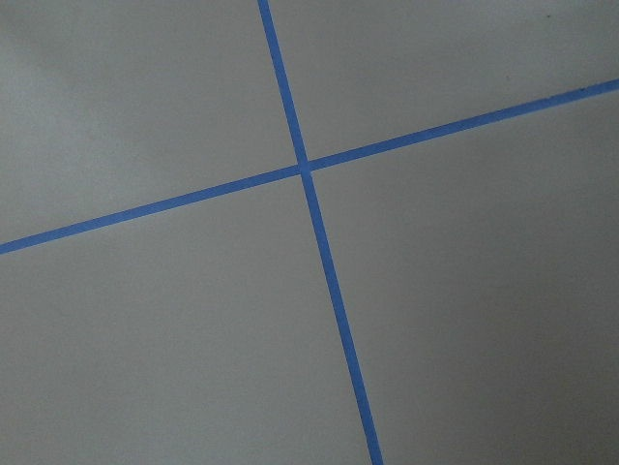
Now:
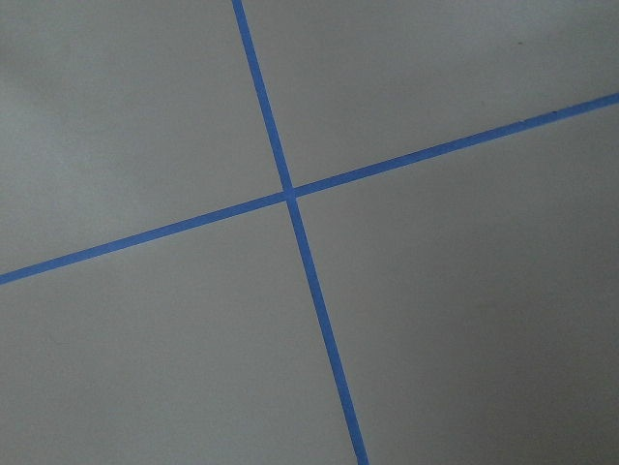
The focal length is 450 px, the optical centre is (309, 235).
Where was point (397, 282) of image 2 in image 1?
[412, 261]
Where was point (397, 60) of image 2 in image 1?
[420, 31]
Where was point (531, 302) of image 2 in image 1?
[550, 285]
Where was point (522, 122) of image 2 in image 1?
[548, 99]
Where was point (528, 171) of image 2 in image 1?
[553, 150]
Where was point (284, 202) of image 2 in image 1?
[299, 176]
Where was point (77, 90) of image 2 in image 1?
[86, 54]
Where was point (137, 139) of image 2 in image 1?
[147, 107]
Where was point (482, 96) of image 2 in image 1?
[507, 70]
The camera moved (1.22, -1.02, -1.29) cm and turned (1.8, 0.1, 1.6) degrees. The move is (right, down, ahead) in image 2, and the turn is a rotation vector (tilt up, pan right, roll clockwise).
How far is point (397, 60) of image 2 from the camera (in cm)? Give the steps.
Match in image 1: (420, 31)
Lens distortion: small
Without the rotation = (420, 31) rotated by (-1.8, -0.1, -1.6) degrees = (412, 45)
Disparity in x = 412 - 397 = 15 px
Pixels from centre = 412 - 309 = 103 px
Depth = (focal length · move right - pixels from centre · move ahead) / disparity = (450 · 1.22 - 103 · (-1.29)) / 15 = (549 - (-132.87)) / 15 = 681.87 / 15 = 45.5 cm
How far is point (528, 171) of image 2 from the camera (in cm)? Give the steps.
Match in image 1: (553, 150)
Lens distortion: small
Without the rotation = (553, 150) rotated by (-1.8, -0.1, -1.6) degrees = (548, 158)
Disparity in x = 548 - 528 = 20 px
Pixels from centre = 548 - 309 = 239 px
Depth = (focal length · move right - pixels from centre · move ahead) / disparity = (450 · 1.22 - 239 · (-1.29)) / 20 = (549 - (-308.31)) / 20 = 857.31 / 20 = 42.9 cm
